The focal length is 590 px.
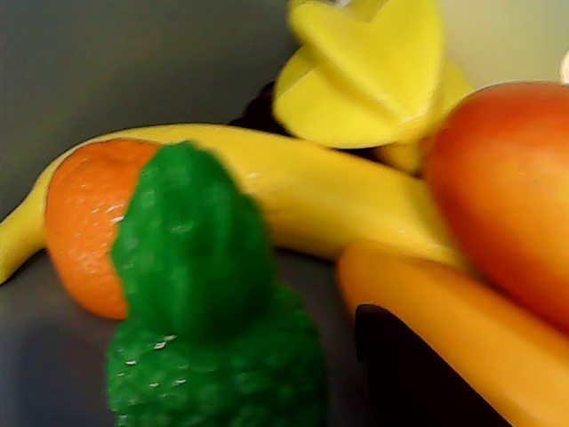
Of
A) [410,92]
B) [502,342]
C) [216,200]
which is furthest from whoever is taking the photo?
[410,92]

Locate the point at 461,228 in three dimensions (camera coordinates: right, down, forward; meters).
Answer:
(0.034, 0.004, 0.124)

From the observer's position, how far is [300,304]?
0.10 m

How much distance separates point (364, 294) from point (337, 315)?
1.05 inches

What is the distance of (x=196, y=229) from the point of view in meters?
0.07

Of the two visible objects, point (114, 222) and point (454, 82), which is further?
point (454, 82)

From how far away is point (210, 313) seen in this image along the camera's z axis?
3.08 inches

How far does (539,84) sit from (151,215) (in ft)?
0.29

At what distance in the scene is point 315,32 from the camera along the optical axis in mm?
176

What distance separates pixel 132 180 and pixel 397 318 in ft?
0.24

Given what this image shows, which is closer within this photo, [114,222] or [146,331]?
[146,331]

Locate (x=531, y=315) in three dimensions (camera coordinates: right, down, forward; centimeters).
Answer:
(4.5, 2.1, 11.4)

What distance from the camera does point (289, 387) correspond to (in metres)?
0.09

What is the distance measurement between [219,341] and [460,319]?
5.4 centimetres

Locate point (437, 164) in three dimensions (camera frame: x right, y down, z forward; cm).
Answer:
(2.9, -1.0, 12.8)

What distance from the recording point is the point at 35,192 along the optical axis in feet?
0.59

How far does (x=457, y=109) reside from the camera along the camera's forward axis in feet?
0.42

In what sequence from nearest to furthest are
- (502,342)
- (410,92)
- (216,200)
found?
1. (216,200)
2. (502,342)
3. (410,92)

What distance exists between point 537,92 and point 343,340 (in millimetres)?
80

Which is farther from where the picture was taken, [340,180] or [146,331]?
[340,180]

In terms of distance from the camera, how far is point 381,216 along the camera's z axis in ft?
0.54

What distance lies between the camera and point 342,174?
0.576ft

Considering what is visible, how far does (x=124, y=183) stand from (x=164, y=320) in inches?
2.74
